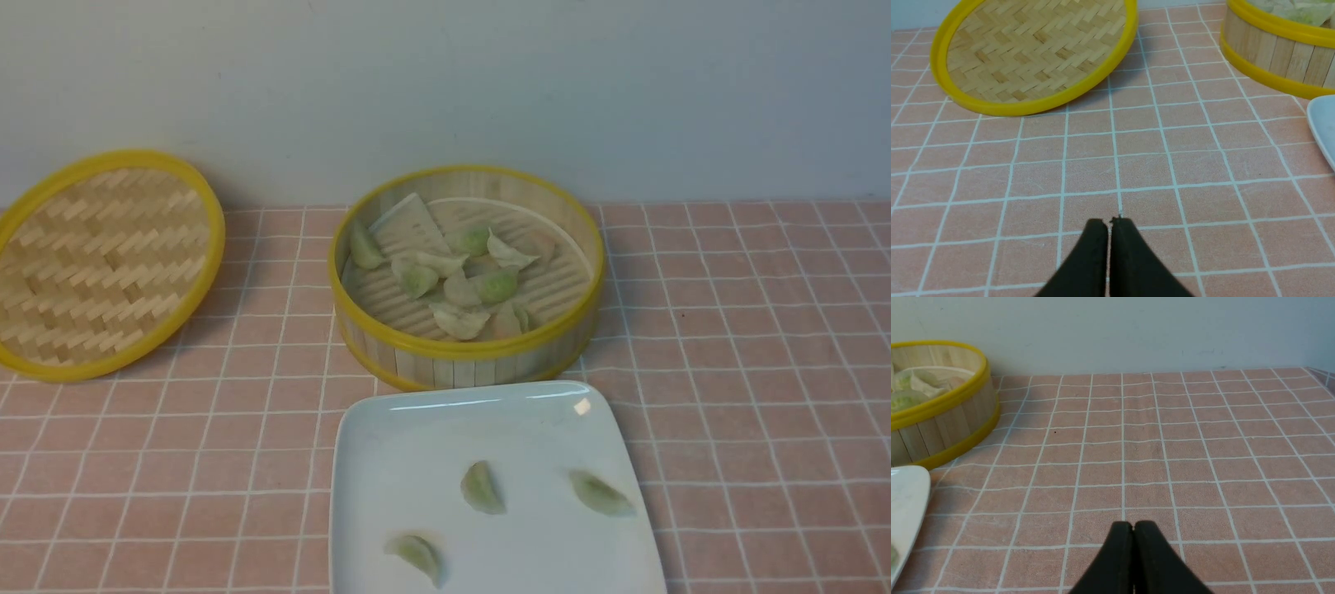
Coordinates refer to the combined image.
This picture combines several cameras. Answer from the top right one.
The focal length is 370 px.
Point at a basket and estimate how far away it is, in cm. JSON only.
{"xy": [1288, 62], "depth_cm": 37.9}
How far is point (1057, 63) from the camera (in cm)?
43.0
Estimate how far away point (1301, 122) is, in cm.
35.8
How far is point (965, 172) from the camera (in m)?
0.338
